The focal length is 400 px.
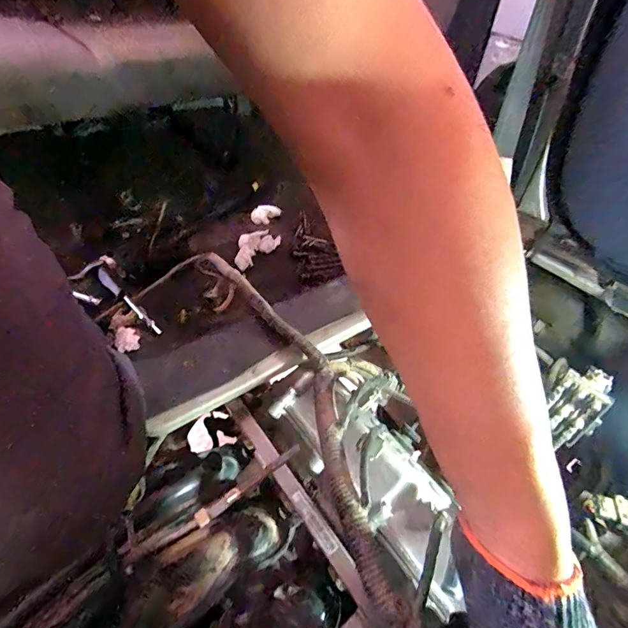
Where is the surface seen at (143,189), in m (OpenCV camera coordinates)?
(-0.310, -0.228, 0.736)

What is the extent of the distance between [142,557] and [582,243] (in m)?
0.75

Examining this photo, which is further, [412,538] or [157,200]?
[157,200]

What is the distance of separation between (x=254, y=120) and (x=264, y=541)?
673 millimetres

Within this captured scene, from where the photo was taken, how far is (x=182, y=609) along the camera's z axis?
311 millimetres

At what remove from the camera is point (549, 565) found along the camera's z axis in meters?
0.20

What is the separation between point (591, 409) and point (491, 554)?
1.081 feet

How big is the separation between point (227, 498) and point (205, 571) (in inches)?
5.82

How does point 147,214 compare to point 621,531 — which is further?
point 147,214

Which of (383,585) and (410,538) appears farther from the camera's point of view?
(410,538)

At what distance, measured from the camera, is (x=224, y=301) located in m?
0.60

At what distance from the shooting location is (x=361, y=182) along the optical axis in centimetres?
19.7

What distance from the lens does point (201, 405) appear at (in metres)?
0.38

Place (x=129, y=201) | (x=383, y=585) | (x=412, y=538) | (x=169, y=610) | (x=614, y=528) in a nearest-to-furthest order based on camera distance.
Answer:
1. (x=383, y=585)
2. (x=169, y=610)
3. (x=412, y=538)
4. (x=614, y=528)
5. (x=129, y=201)

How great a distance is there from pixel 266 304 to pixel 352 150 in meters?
0.28

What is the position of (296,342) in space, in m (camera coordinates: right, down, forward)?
(-0.018, 0.028, 0.415)

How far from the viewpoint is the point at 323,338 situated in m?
0.46

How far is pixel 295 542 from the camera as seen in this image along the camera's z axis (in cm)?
41.1

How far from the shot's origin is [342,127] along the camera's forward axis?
0.18 m

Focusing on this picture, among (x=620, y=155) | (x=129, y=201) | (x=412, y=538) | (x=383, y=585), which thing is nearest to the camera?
(x=383, y=585)

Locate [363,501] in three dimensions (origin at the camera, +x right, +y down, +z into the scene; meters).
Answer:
(0.036, 0.139, 0.302)

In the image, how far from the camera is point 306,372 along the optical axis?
1.578 ft

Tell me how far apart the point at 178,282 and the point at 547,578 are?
532 millimetres
